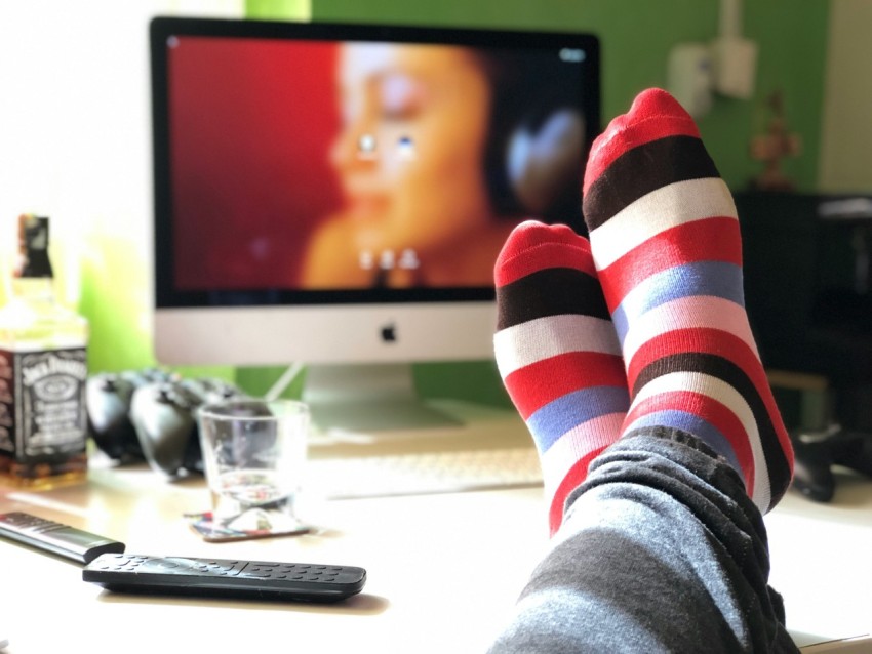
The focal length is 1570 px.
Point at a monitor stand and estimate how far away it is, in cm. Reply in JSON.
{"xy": [368, 400], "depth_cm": 173.1}
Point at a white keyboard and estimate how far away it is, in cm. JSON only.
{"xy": [425, 474], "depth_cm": 139.5}
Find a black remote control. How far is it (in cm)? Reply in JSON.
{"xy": [226, 578], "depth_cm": 108.9}
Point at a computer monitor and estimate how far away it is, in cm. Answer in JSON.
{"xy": [353, 190], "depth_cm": 161.6}
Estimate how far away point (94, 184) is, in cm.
169.6
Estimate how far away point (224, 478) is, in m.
1.262
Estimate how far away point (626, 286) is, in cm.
135.3
